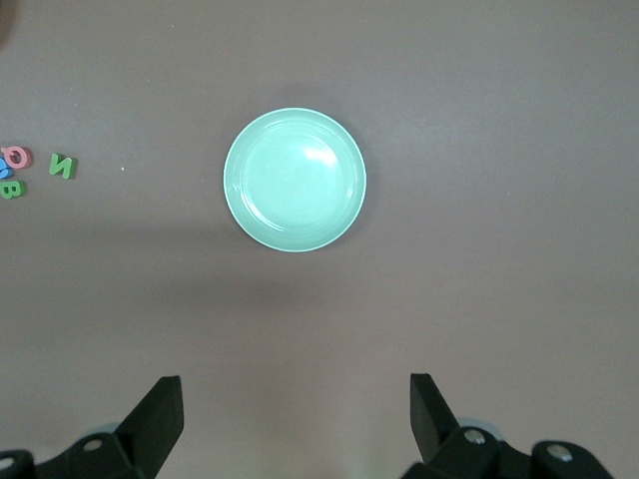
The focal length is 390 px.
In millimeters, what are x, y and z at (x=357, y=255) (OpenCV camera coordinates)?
(54, 22, 577)

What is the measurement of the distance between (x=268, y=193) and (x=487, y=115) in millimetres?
328

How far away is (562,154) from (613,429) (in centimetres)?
44.9

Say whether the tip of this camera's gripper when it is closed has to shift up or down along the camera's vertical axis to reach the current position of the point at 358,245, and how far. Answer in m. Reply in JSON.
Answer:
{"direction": "up", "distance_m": 0.052}

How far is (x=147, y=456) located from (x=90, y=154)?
56.2cm

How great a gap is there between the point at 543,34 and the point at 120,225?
2.159 ft

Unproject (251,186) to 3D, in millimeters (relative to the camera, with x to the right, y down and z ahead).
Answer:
(-102, -79, 556)

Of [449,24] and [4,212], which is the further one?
[4,212]

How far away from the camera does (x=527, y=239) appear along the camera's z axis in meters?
0.56

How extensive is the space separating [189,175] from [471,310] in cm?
46.9

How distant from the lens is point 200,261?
586 mm

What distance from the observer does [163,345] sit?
61.2 cm

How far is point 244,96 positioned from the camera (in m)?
0.54

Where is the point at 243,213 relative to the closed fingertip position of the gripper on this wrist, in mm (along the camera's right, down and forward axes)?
(-102, -100, 391)

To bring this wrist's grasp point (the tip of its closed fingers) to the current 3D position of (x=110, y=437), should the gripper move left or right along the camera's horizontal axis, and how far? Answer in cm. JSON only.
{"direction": "left", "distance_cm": 4.9}

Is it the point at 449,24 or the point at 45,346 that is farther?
the point at 45,346

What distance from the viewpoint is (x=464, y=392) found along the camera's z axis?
0.61 meters

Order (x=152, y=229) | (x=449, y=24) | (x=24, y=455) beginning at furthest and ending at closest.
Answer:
1. (x=152, y=229)
2. (x=449, y=24)
3. (x=24, y=455)

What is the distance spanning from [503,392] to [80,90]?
783 millimetres

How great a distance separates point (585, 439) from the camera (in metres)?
0.62

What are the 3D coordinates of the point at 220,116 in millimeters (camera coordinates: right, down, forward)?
(-145, -178, 547)

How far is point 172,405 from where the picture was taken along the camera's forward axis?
13.9 cm

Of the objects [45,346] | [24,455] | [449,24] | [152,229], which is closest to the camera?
[24,455]

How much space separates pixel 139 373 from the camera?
62.2 cm

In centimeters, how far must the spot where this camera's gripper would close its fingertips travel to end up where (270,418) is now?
52.4

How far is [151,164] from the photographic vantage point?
22.13 inches
